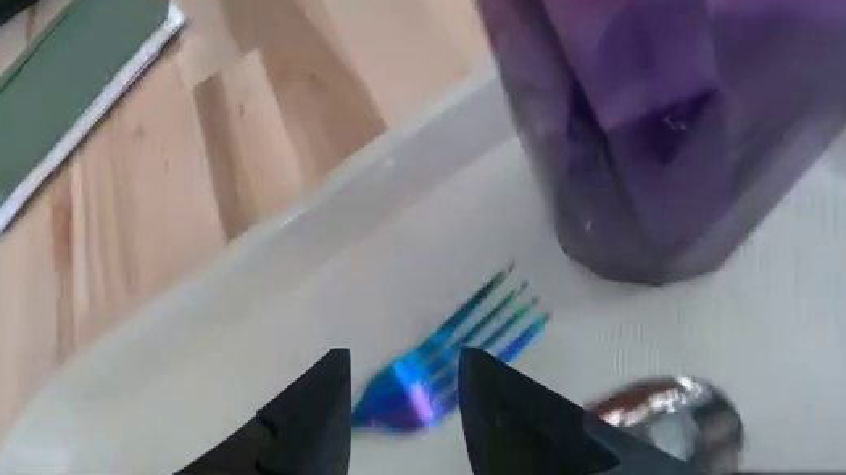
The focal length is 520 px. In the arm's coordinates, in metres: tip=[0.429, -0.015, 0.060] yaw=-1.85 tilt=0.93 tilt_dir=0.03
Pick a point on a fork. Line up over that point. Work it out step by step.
Fork: pixel (410, 396)
Where the gripper would land: (479, 432)
Error right in the image ≈ -0.020 m
Error up in the image ≈ 0.013 m
Image right, in the arm's axes = (cos(yaw), sin(yaw)) = (cos(-1.85), sin(-1.85)) = (-0.276, -0.961)
Image up, in the arm's axes = (-sin(yaw), cos(yaw)) = (0.961, -0.276)
Move = error right × image right + error up × image up = -0.020 × (-0.276, -0.961) + 0.013 × (0.961, -0.276) = (0.018, 0.016) m
New position = tip + move = (0.429, -0.015) + (0.018, 0.016) = (0.447, 0.001) m
Length of the move = √(0.018² + 0.016²) = 0.024 m
Lined up before moving (within 0.02 m)? 0.024 ≥ 0.02, so no
